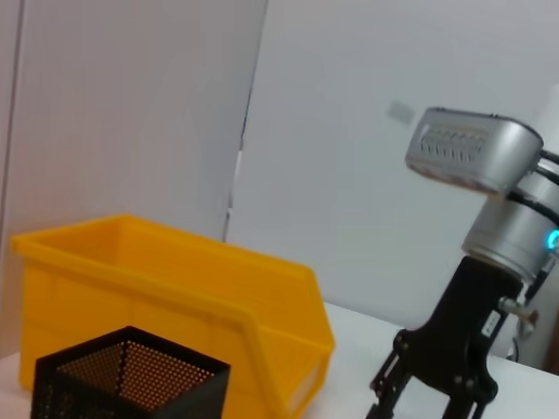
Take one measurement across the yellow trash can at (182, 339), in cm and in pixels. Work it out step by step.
True size ~ 24.0 cm
Endpoints: (22, 293), (324, 381)
Apparent size = sqrt((324 - 22)**2 + (381 - 293)**2) = 315 px
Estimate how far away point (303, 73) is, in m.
0.838
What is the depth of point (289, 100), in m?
0.849
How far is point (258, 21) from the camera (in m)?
0.827
